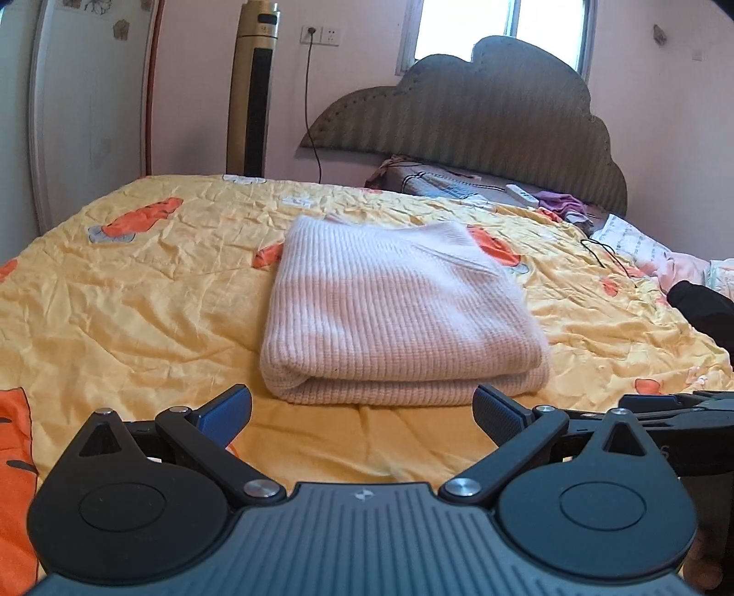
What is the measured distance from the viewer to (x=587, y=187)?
65.94 inches

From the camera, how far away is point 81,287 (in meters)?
0.280

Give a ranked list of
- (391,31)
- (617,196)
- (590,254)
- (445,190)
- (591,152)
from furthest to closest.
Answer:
(617,196) > (591,152) > (391,31) > (445,190) > (590,254)

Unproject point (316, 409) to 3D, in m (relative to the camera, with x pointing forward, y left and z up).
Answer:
(0.224, 0.032, -0.070)

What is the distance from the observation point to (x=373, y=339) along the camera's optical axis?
0.745 ft

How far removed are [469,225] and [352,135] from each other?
37.92 inches

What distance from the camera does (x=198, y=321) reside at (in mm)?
277

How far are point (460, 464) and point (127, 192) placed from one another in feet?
2.448

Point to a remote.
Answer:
(521, 195)

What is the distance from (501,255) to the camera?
0.530m

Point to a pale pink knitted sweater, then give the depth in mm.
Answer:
(395,317), 243 mm

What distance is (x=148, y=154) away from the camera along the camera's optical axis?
1234 mm

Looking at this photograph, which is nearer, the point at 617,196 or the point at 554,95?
the point at 554,95

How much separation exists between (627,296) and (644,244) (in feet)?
2.239

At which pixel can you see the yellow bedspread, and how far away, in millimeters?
(138,312), 269 millimeters

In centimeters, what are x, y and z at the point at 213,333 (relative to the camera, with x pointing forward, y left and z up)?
(26.8, 12.5, -2.3)

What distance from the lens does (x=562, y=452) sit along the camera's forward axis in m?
0.083

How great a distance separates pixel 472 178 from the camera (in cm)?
141.8

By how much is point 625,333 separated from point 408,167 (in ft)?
3.560

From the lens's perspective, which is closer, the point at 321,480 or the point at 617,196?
the point at 321,480

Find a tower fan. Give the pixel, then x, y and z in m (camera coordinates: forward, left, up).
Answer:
(255, 87), at (0.839, 0.321, 0.648)
